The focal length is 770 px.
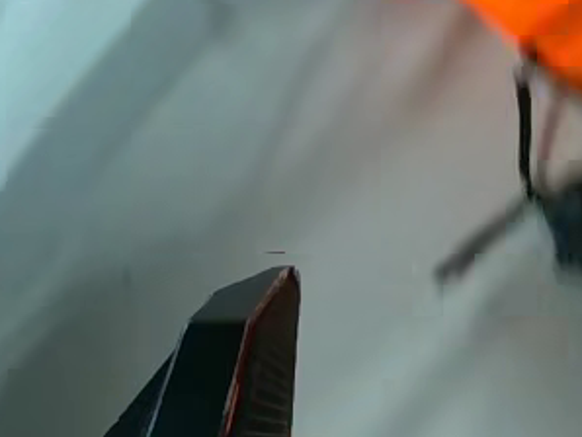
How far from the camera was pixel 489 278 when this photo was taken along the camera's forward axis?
147 mm

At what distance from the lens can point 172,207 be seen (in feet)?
0.793

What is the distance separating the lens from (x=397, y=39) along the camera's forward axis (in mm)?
204

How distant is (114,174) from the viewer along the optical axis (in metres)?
0.279

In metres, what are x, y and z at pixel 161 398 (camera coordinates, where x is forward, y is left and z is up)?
(0.073, 0.012, -0.017)

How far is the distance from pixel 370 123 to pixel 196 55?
106mm

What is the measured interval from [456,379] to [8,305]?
194 mm

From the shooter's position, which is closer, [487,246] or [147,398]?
[147,398]

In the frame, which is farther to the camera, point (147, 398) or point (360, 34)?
point (360, 34)

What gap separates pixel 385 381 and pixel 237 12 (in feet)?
0.545

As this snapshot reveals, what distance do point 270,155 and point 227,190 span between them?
17mm

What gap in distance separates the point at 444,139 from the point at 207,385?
115 mm

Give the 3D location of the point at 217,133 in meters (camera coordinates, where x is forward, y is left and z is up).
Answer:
(0.245, 0.022, 0.026)

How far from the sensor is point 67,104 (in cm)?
33.7

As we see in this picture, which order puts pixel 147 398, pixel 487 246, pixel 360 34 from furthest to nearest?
1. pixel 360 34
2. pixel 487 246
3. pixel 147 398

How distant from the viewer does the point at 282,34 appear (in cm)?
24.7

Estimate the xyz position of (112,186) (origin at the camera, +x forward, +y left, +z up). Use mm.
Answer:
(276, 61, 11)

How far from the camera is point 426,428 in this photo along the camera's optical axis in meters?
0.139

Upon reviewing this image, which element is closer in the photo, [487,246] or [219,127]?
[487,246]

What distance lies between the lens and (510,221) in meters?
0.150

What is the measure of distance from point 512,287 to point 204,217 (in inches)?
4.29

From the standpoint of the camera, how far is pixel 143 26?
0.322 metres

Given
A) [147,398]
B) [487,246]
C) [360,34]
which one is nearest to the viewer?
[147,398]
